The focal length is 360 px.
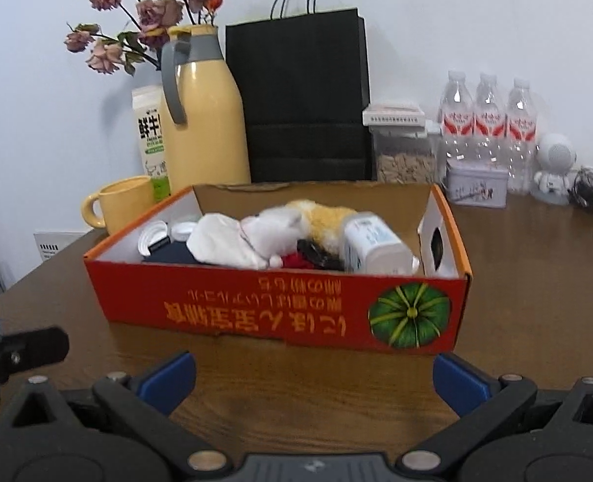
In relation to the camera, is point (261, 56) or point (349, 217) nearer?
point (349, 217)

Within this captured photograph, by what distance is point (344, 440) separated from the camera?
0.640ft

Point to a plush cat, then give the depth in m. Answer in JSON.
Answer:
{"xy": [276, 228], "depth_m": 0.342}

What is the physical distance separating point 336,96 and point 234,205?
0.841 feet

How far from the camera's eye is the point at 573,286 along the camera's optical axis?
31.4cm

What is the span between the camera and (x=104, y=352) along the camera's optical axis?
0.285m

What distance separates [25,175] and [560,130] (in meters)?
1.591

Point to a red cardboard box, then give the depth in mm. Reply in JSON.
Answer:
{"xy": [266, 301], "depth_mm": 265}

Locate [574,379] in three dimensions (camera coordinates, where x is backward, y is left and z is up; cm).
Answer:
(-20.3, -21.1, -10.2)

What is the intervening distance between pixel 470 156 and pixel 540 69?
246 millimetres

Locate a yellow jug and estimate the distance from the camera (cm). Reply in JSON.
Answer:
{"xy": [205, 110], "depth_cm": 51.1}

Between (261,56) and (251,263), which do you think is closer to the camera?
(251,263)

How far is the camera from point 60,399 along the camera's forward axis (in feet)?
0.221

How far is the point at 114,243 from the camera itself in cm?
34.2

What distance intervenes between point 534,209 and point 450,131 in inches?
8.06

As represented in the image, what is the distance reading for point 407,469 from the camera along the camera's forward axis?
51 mm

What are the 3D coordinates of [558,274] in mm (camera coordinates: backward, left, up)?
(-338, -299, -33)

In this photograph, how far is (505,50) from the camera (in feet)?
1.776

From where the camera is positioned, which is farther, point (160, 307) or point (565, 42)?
point (565, 42)

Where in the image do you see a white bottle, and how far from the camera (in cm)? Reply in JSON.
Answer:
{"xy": [377, 247], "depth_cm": 28.5}

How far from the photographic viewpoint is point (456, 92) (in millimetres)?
587

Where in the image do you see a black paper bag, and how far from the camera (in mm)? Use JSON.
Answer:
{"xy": [301, 95], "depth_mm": 598}

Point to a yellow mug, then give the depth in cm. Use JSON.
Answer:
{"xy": [122, 203], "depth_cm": 51.8}
